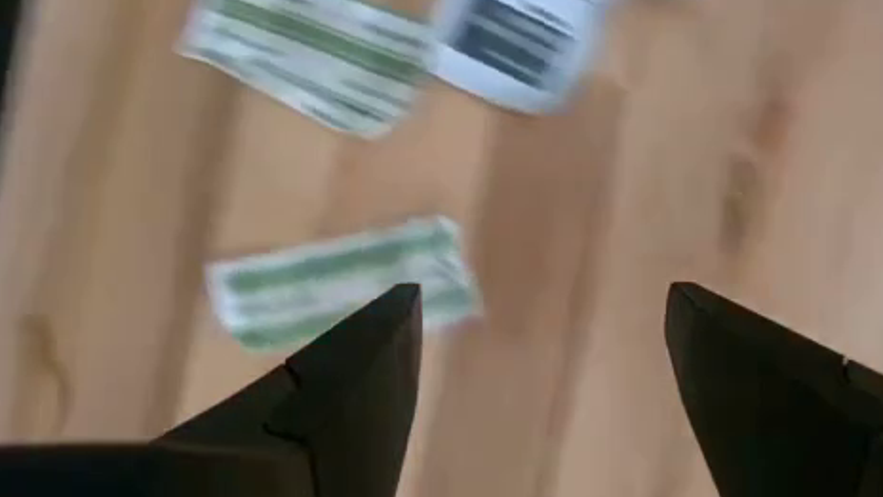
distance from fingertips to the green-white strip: 11.4 centimetres.
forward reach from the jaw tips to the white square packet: 10.8 centimetres.
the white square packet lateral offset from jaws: 0.3 centimetres to the left.
